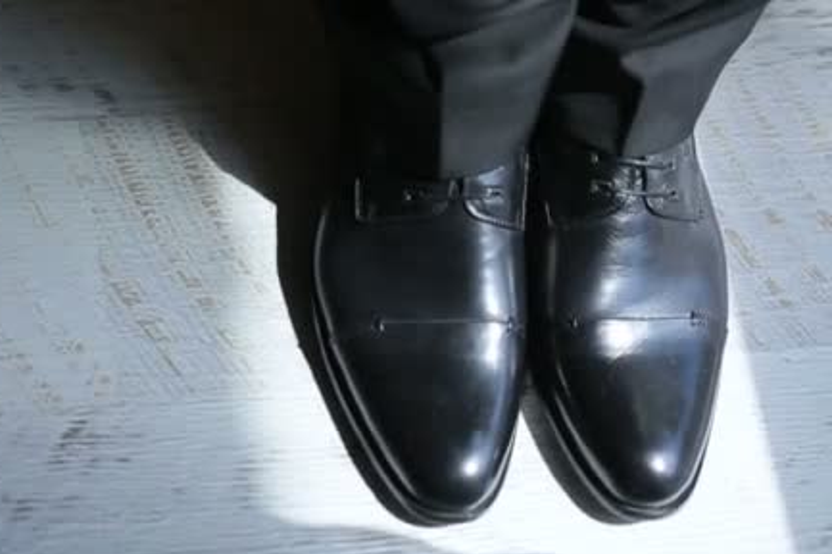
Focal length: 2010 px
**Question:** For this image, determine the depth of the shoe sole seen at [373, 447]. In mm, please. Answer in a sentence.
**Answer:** The depth of the shoe sole seen at [373, 447] is 1039 mm.

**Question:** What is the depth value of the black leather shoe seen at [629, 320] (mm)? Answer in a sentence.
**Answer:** As far as I can tell, the black leather shoe seen at [629, 320] is 1041 mm from the camera.

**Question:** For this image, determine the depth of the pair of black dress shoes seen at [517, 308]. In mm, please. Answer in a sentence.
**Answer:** In camera coordinates, the pair of black dress shoes seen at [517, 308] has a depth of 1054 mm.

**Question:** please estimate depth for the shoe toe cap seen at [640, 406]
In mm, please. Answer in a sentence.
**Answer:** The shoe toe cap seen at [640, 406] is at a depth of 1022 mm.

